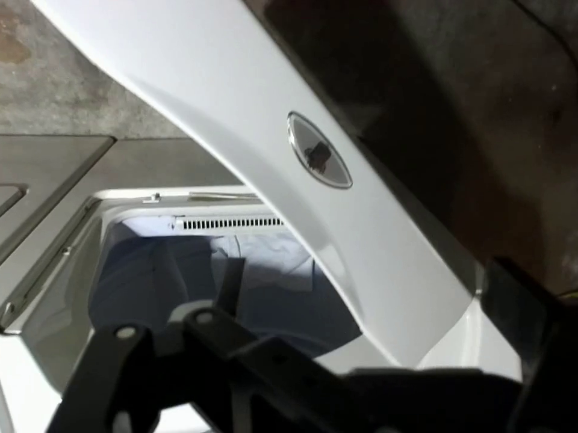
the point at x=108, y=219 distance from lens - 82.8 cm
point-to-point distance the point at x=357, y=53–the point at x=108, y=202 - 76.2 cm
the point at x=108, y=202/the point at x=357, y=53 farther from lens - the point at x=357, y=53
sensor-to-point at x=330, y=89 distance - 124.6 cm
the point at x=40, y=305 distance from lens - 55.9 cm
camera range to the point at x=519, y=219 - 149.0 cm
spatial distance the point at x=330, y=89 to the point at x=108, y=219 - 71.8 cm
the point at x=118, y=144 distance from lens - 116.1 cm
